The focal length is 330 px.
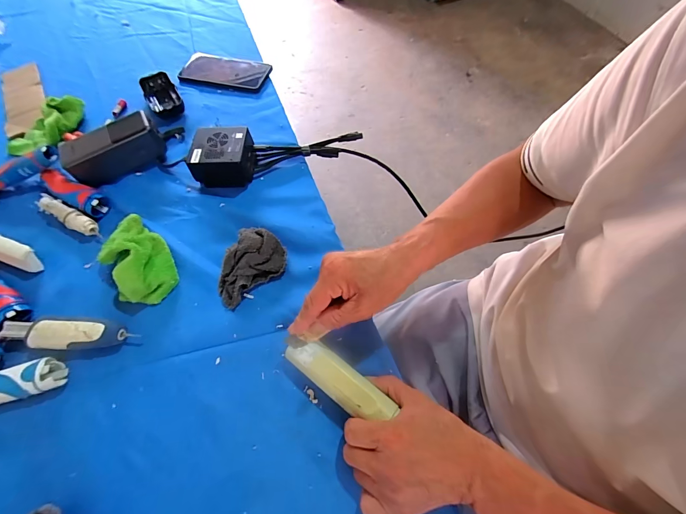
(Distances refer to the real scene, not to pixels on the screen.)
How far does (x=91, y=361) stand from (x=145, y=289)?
0.094 meters

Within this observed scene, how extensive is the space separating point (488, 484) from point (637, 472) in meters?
0.120

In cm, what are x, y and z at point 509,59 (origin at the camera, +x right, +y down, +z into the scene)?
(76.9, -91.4, 152.7)

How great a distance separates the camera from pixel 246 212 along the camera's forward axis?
1.471ft

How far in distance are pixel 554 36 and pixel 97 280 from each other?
80.22 inches

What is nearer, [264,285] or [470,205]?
[470,205]

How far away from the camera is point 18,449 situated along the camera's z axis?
0.328 m

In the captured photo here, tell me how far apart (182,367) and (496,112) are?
151.8 centimetres

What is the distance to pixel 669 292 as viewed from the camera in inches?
8.21

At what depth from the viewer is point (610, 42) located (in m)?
1.449

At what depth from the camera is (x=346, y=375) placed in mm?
320

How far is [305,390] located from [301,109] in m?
1.385

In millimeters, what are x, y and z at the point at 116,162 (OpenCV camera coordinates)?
(-330, -137, 478)

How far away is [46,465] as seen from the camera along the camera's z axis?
0.319m

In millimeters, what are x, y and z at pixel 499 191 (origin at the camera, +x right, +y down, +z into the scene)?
(171, -72, 361)

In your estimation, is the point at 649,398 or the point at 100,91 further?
the point at 100,91

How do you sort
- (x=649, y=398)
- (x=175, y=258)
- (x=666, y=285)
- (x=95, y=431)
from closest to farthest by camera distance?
(x=666, y=285), (x=649, y=398), (x=95, y=431), (x=175, y=258)

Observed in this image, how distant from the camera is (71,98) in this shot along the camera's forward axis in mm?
545

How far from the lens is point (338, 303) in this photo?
1.063ft

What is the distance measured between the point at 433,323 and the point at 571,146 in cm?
27.0

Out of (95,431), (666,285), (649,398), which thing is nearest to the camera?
(666,285)

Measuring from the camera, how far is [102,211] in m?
0.461
